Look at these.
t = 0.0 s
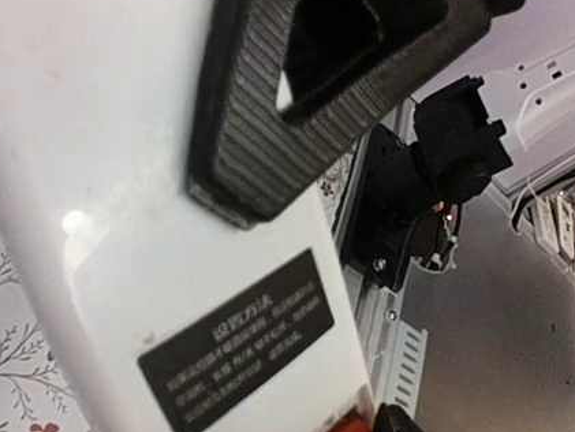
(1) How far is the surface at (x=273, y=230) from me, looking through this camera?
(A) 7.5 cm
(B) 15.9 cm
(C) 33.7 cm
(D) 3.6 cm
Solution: A
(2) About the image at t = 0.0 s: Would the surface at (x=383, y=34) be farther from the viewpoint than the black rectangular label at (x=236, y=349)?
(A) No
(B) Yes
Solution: B
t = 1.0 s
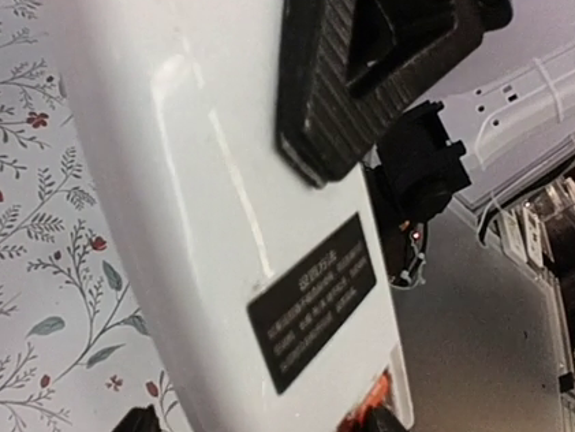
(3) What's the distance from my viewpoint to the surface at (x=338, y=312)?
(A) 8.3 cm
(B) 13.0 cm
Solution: A
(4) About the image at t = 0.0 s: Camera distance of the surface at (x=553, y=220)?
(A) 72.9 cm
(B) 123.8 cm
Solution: A
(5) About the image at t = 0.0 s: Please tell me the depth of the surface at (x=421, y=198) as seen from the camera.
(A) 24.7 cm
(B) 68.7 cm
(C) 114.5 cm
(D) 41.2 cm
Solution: D
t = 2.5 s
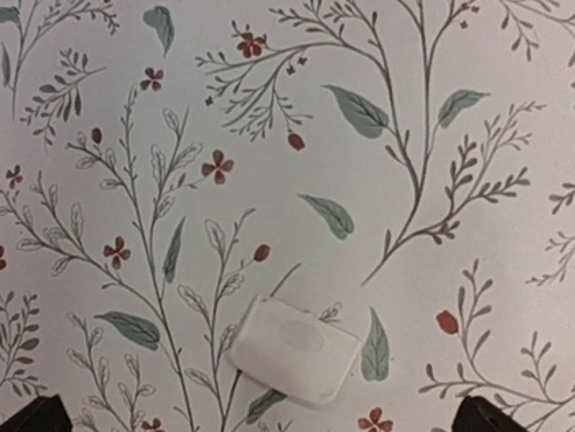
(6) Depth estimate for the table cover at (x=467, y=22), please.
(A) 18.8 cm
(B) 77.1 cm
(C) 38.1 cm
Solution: A
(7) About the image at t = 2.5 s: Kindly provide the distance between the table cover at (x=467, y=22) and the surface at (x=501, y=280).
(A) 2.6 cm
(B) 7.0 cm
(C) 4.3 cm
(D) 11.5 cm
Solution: D
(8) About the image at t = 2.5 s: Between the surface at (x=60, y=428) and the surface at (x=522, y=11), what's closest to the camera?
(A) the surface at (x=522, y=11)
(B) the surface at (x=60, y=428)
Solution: B
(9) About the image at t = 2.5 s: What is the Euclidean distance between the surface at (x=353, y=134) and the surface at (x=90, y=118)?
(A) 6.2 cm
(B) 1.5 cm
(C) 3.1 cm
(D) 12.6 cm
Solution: D
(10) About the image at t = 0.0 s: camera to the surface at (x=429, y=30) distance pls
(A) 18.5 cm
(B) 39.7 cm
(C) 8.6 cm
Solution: C
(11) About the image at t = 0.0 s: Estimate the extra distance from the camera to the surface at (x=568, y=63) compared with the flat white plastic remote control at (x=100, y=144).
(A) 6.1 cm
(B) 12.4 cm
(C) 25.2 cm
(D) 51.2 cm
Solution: C
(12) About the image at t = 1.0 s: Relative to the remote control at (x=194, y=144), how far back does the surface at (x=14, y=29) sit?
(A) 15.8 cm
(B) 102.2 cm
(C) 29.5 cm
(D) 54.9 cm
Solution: C
